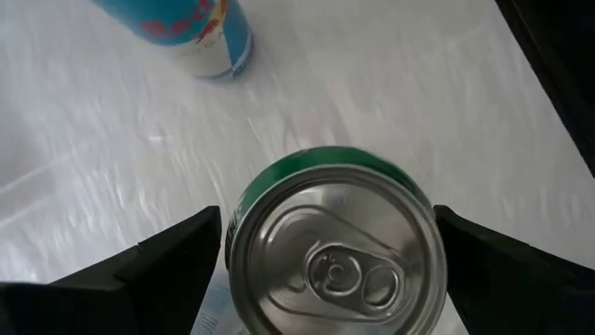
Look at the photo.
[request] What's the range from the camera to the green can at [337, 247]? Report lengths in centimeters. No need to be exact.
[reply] 8 cm.
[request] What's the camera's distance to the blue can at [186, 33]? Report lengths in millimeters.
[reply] Looks like 132 mm.
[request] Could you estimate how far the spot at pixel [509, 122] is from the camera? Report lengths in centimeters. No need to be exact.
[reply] About 20 cm.
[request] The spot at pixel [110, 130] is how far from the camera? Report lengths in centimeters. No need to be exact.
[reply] Roughly 21 cm from the viewpoint.
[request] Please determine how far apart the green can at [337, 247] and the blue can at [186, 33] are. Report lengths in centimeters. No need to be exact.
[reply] Straight line: 11 cm.
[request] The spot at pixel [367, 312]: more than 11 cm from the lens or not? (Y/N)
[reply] N
